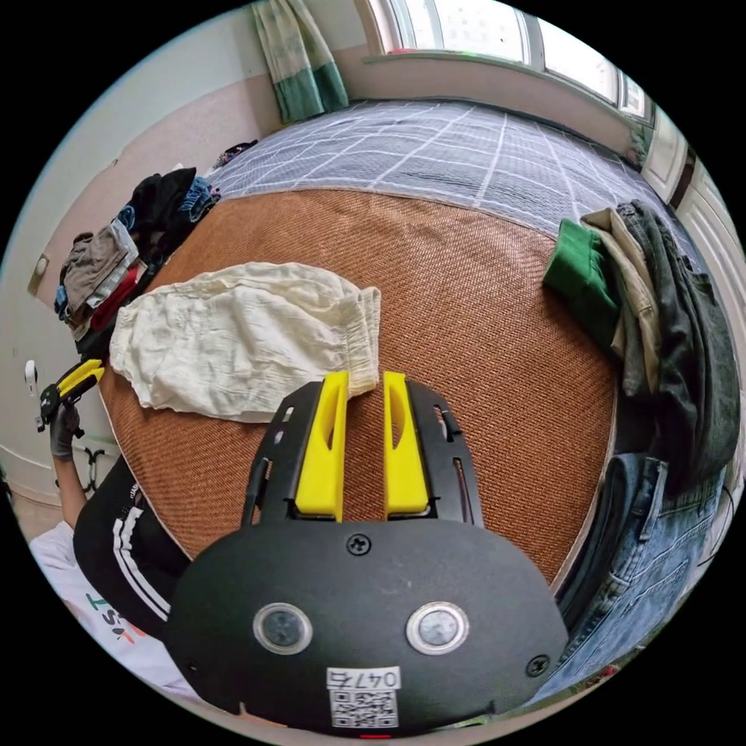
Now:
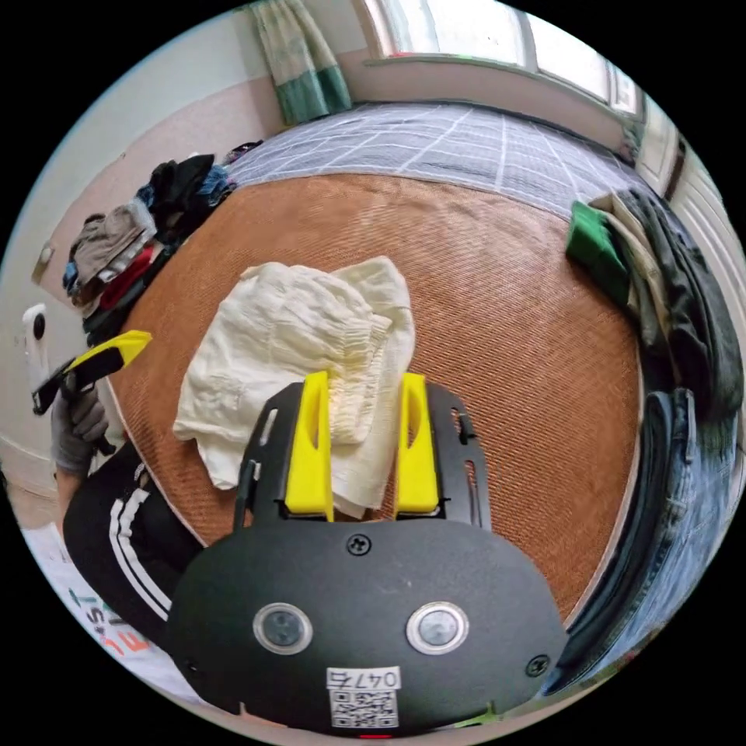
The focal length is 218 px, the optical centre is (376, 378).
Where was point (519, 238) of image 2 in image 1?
[489, 266]
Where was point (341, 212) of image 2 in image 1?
[304, 239]
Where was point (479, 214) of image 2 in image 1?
[448, 237]
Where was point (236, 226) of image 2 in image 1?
[211, 248]
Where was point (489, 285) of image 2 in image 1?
[440, 331]
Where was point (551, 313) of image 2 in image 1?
[508, 364]
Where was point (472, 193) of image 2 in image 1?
[446, 210]
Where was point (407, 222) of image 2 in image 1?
[366, 252]
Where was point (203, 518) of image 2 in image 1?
[184, 531]
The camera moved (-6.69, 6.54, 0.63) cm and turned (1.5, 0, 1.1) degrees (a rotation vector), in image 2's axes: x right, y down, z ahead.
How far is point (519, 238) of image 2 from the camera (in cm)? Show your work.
In image 1: (489, 266)
Lens distortion: too large to triangulate
Depth ≈ 24.8 cm
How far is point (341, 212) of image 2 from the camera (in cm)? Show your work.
In image 1: (304, 239)
Lens distortion: too large to triangulate
Depth ≈ 31.8 cm
